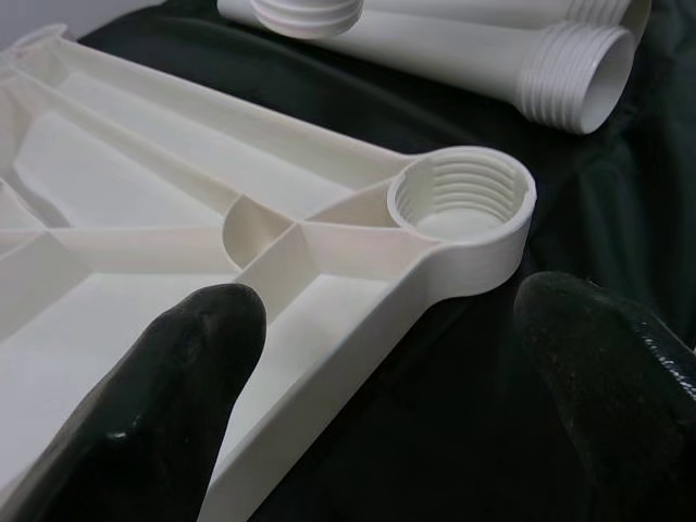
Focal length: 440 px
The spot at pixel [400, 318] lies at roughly 6 inches from the camera.
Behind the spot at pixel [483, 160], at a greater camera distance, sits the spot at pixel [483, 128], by 2 inches.
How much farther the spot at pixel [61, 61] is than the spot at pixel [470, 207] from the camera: 9 inches.
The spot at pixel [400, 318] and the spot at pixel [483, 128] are 5 inches apart.
